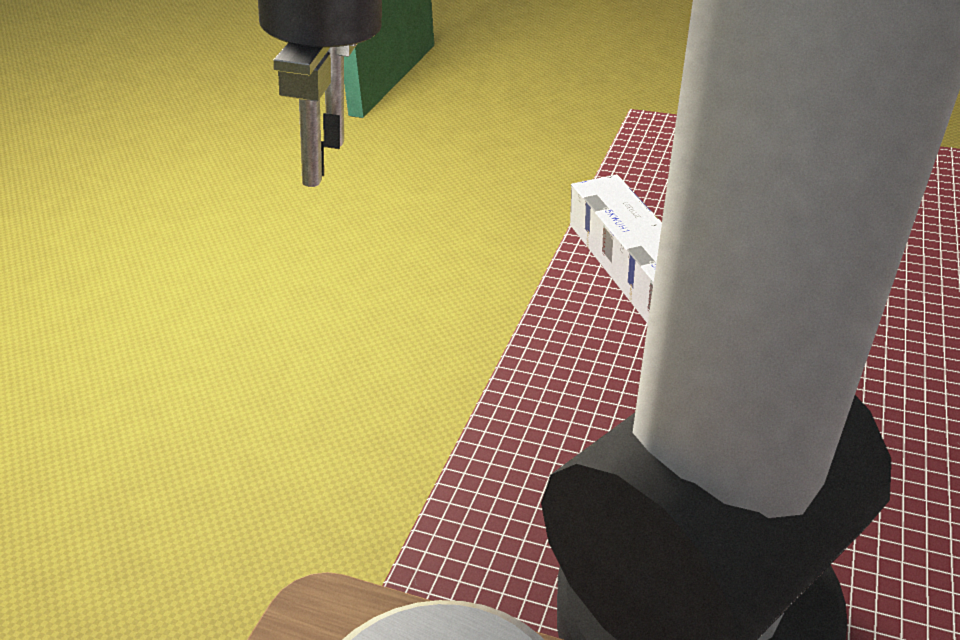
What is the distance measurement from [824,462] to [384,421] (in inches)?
64.16

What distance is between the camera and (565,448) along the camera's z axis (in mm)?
579

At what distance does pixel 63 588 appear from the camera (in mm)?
1651

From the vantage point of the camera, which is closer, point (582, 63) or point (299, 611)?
point (299, 611)

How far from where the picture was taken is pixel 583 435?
587mm

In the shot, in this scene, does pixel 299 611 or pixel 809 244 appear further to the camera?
pixel 299 611

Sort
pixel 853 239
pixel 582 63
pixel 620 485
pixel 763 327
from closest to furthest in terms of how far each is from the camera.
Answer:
pixel 853 239
pixel 763 327
pixel 620 485
pixel 582 63

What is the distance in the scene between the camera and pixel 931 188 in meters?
0.803

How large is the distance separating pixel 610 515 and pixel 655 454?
0.033 metres

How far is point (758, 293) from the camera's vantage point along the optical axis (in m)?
0.299

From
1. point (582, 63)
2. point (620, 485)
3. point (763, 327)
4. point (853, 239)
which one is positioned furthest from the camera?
point (582, 63)

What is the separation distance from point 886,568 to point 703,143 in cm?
32.1

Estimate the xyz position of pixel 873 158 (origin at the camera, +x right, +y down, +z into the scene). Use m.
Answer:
(0.109, -0.045, 0.264)

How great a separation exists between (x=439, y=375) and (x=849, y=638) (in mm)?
1612

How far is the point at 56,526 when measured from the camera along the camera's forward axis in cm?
176.1

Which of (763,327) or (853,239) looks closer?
(853,239)

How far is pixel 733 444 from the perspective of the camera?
1.118ft

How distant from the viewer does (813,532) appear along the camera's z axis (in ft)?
1.235

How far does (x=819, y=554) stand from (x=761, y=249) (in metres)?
0.160

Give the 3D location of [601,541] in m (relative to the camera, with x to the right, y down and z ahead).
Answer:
(0.051, 0.093, 0.397)

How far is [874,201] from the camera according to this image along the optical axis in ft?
0.903

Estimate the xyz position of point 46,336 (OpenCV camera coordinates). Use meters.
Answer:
(-1.012, 0.039, 2.214)

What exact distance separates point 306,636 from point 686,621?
0.150 m
